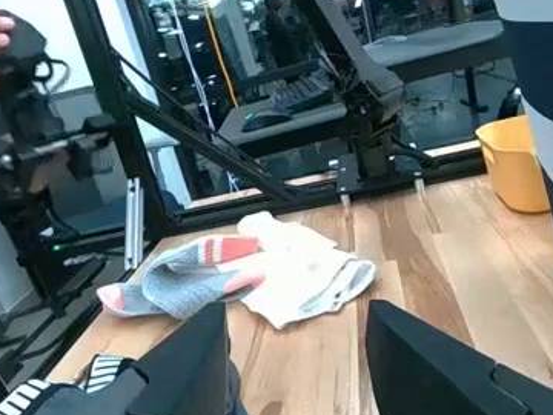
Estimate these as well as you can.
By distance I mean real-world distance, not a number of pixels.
point (429,412)–point (519,175) distance: 0.537 m
point (464,292)–point (122,63) distance: 0.584 m
point (206,19)–point (178,312) distance: 3.355 m
